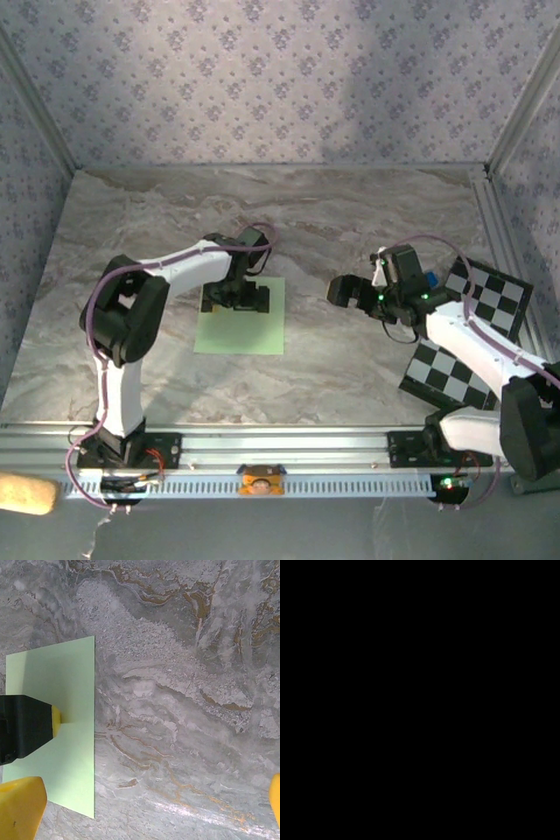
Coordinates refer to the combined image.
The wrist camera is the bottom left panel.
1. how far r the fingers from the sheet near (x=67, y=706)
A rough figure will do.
205 mm
